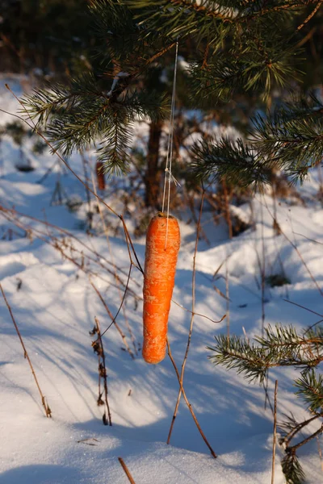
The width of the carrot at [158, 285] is 4 cm.
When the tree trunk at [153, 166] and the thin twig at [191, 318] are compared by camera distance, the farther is the tree trunk.
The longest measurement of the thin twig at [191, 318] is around 32 cm.
